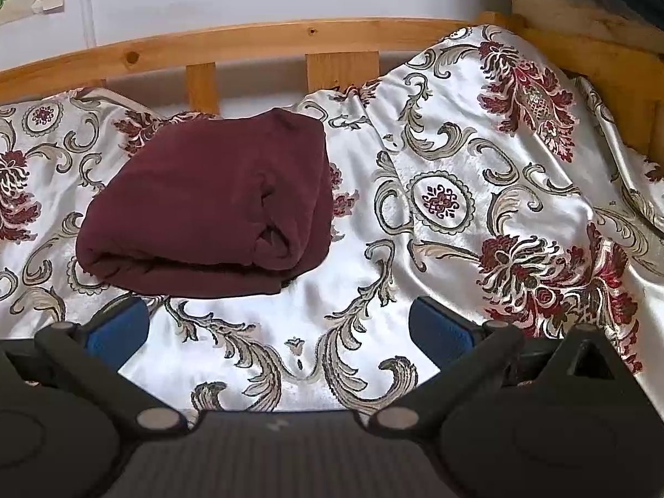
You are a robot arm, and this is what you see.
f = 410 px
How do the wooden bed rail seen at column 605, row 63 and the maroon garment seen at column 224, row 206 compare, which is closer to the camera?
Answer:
The maroon garment, by the look of it.
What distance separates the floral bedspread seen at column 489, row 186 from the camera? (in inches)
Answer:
Close to 14.3in.
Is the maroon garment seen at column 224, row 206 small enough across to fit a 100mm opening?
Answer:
No
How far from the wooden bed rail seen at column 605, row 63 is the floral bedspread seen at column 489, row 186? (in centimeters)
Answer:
Around 27.9cm, point to point.
